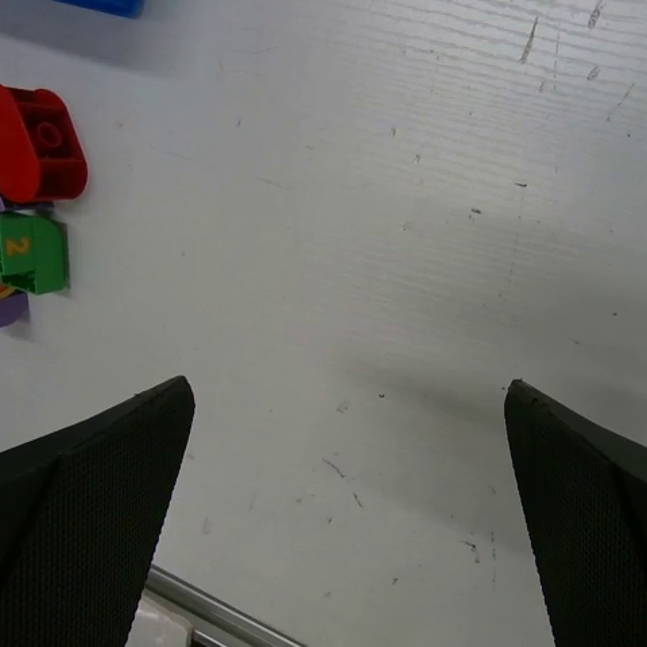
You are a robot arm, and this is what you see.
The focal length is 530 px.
### Hand placement for shoving the red lego located at column 23, row 127 toward the gripper: right or left side of it, from the camera's view?
left

### Scanning the image from right to left, would you reach the red lego located at column 23, row 127 before or after the gripper?
after

